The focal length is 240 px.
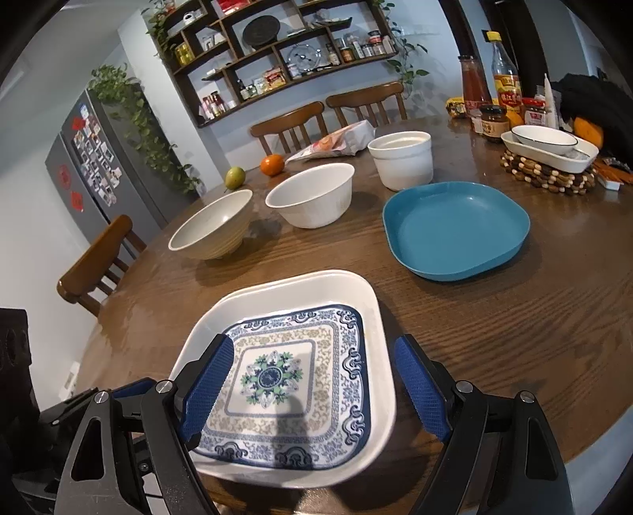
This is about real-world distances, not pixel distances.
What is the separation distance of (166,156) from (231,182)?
3.499ft

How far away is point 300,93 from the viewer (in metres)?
1.190

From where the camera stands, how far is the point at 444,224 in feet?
0.676

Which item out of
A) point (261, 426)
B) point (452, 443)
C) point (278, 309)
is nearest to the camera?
point (452, 443)

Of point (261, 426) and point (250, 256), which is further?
point (250, 256)

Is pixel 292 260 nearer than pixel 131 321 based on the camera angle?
Yes

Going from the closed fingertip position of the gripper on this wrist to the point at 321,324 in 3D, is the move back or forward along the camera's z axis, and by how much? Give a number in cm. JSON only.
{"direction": "forward", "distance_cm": 3.2}

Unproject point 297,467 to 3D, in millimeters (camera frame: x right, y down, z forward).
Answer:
(-8, 96, 91)

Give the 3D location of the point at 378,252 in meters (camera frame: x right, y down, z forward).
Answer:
(0.059, -0.017, 0.220)

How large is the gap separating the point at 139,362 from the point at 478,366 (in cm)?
33.6

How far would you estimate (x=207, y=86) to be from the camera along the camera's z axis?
1.148m

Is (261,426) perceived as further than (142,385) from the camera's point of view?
No

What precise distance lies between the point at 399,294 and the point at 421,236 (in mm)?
66

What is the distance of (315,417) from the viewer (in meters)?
0.110

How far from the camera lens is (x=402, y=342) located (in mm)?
103

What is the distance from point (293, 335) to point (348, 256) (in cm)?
10.1

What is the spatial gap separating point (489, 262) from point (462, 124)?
1.791 ft

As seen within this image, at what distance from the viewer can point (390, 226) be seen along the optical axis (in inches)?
8.23

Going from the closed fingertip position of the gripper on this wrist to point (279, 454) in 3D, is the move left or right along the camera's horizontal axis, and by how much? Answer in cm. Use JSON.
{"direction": "left", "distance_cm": 1.9}

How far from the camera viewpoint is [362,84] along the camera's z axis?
1.129 meters

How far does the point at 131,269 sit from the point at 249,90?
1.215 meters

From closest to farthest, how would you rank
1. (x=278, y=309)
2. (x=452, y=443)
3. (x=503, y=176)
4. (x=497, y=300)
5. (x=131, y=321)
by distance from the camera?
(x=452, y=443) < (x=497, y=300) < (x=278, y=309) < (x=503, y=176) < (x=131, y=321)

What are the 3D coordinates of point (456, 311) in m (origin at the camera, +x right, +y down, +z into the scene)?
(0.097, 0.028, 0.145)

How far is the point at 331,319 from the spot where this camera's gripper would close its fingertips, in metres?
0.035

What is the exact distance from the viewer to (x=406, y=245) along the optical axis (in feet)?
0.671

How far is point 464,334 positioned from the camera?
0.429ft

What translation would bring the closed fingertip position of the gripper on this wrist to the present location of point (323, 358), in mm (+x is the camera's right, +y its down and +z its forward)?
(4, 16, 10)
